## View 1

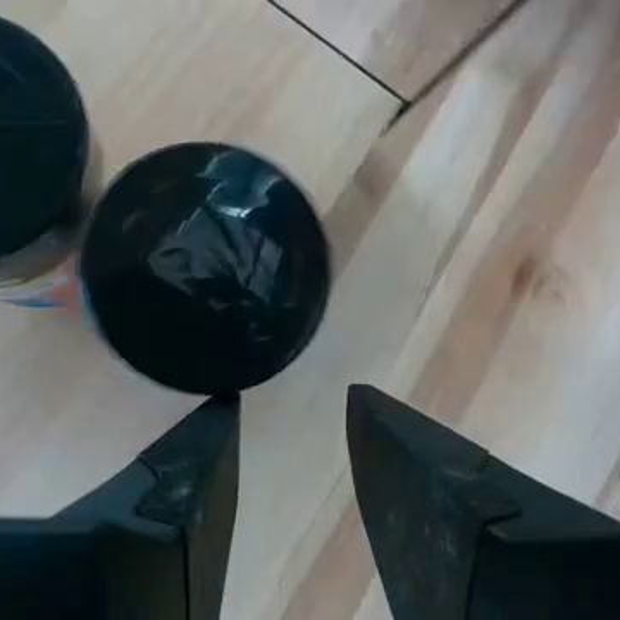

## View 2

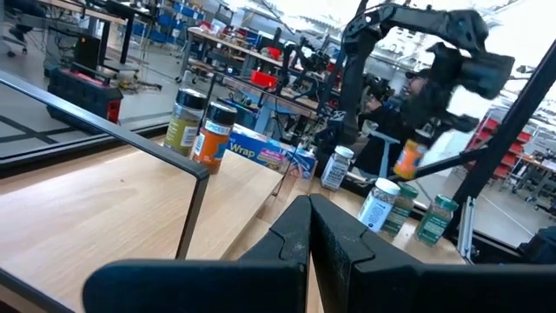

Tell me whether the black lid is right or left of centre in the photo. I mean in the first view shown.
left

